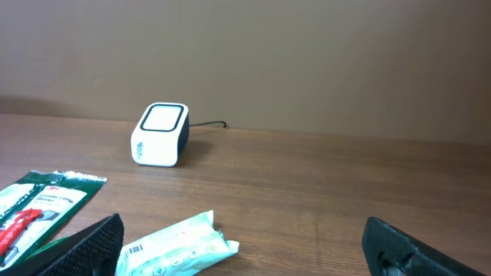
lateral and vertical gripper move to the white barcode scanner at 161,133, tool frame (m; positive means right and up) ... (-0.152, -0.110)
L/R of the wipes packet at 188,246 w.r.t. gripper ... left
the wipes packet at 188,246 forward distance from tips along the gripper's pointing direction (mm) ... 121
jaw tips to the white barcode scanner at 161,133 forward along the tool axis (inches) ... 13.5
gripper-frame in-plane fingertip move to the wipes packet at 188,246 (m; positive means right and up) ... (-0.060, -0.146)
